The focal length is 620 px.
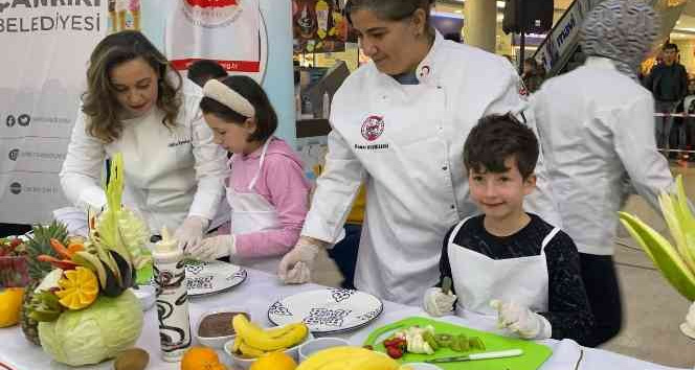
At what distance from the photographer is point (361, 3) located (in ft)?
4.96

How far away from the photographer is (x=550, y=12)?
23.9 feet

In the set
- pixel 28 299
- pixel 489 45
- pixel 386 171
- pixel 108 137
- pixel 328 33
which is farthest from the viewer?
pixel 489 45

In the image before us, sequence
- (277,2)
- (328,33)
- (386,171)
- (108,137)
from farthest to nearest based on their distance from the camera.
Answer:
1. (328,33)
2. (277,2)
3. (108,137)
4. (386,171)

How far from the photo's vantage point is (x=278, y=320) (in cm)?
125

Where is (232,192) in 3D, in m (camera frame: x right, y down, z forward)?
(-0.34, 0.02, 1.86)

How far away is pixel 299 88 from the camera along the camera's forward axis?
12.7 ft

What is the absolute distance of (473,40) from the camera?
1070 cm

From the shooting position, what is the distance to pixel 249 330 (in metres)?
1.05

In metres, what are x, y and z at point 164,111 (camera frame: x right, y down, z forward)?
(-0.57, -0.23, 1.92)

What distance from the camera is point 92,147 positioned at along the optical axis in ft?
6.64

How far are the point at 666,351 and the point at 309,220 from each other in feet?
6.74

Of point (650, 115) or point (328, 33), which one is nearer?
point (650, 115)

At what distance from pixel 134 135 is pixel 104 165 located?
0.29 metres

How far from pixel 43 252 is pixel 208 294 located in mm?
369

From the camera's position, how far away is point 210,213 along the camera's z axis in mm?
1843

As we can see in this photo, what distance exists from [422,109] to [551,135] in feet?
2.38

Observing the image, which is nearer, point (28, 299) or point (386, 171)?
point (28, 299)

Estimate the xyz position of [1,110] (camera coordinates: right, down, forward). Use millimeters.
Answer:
(-1816, -393, 3260)

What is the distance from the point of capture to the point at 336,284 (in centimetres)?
365

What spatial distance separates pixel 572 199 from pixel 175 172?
51.2 inches

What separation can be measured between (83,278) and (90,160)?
1.10 m

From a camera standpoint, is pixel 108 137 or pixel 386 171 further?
pixel 108 137
